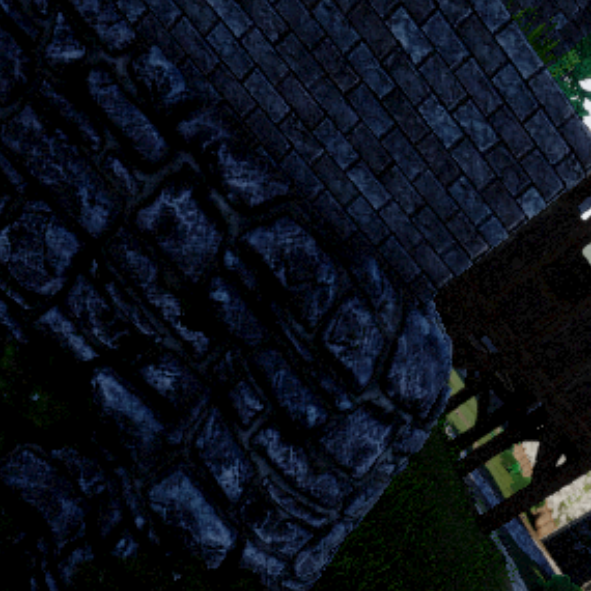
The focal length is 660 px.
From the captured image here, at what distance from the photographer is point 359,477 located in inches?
232

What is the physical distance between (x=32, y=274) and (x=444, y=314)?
11.3 metres

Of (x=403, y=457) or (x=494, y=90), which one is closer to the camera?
(x=494, y=90)

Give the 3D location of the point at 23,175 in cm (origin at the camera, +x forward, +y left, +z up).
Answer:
(596, 229, 95)

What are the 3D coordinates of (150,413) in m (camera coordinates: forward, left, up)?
(5.96, 1.32, -1.10)

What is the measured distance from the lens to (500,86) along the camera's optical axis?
219 inches

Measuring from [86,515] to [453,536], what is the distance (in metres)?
7.23

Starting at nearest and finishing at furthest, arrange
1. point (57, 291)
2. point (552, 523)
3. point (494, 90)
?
point (494, 90) → point (57, 291) → point (552, 523)

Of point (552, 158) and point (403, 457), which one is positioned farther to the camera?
point (403, 457)

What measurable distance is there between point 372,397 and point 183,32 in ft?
10.9

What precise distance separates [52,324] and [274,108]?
264 centimetres

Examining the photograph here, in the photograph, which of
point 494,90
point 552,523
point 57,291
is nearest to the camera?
point 494,90

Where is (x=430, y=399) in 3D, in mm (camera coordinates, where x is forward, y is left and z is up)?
(5936, -1228, -973)

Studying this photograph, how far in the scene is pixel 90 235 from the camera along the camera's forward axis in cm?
586

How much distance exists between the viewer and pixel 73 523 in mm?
5997

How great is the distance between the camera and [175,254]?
5.83m

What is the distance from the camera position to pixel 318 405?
221 inches

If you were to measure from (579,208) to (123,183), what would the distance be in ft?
179

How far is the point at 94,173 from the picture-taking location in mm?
5854

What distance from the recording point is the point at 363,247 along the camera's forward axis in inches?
235

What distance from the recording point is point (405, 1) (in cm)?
555

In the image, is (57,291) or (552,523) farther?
(552,523)

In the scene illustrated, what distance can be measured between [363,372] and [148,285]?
201 centimetres
